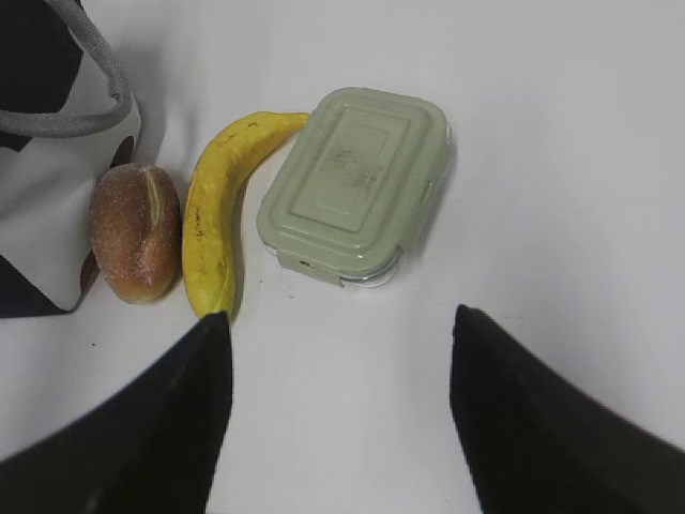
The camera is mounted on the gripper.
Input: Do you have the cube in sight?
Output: no
